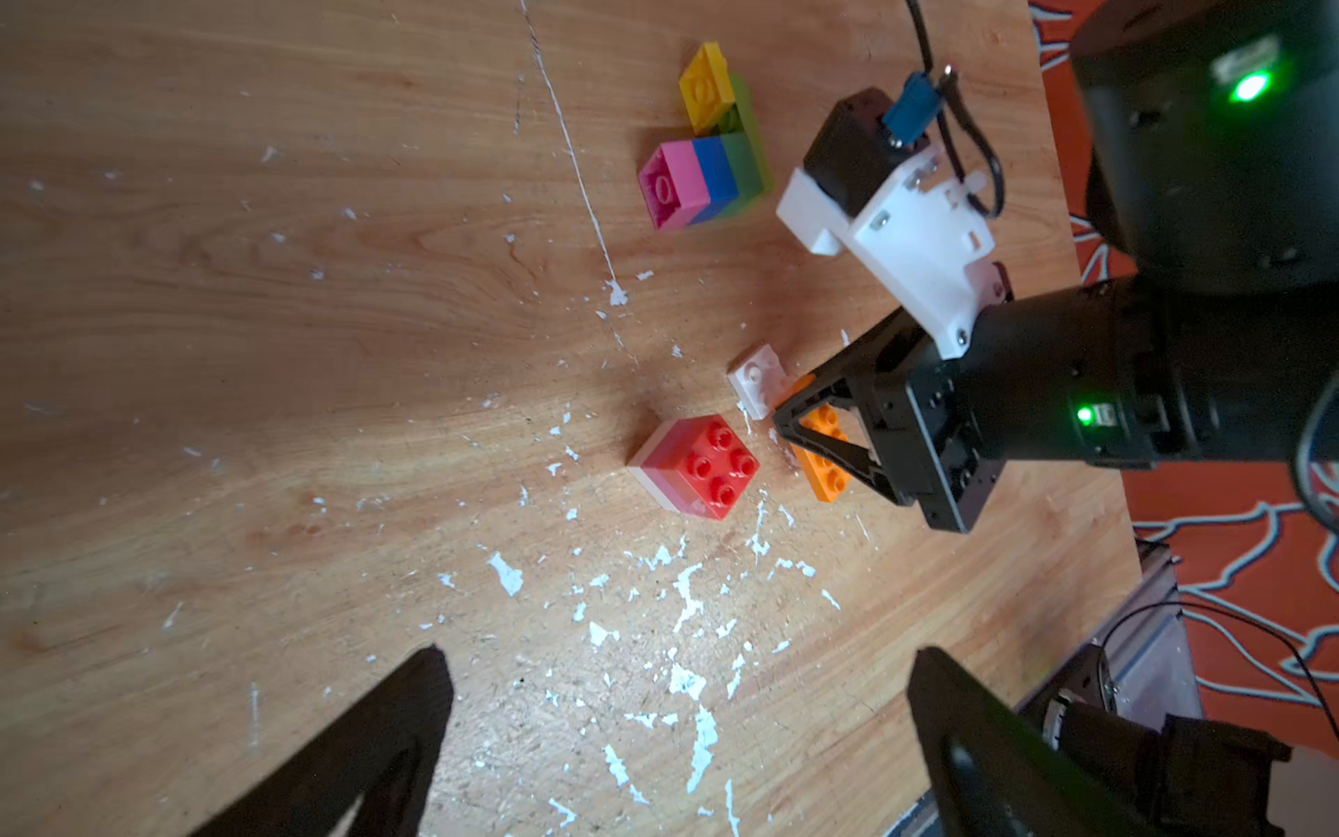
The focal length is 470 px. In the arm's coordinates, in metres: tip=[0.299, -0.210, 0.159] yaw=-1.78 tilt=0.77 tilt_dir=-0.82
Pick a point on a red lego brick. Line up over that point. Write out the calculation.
Red lego brick: at (694, 466)
Where the gripper would land: (530, 561)
Offset right in the picture ≈ 0.052 m
Offset up in the picture ≈ 0.041 m
Picture right, in the arm's axes = (cos(yaw), sin(yaw)) = (cos(-1.78), sin(-1.78)) = (-0.208, -0.978)
Picture up, in the arm's axes = (-sin(yaw), cos(yaw)) = (0.978, -0.208)
Move = offset right × picture right + offset up × picture up = 0.052 × (-0.208, -0.978) + 0.041 × (0.978, -0.208) = (0.029, -0.059) m
Goal = tip + move = (0.299, -0.210) + (0.029, -0.059) = (0.328, -0.269) m
Distance to move = √(0.029² + (-0.059)²) = 0.066 m
Lined up before moving (within 0.02 m)? 0.066 ≥ 0.02, so no
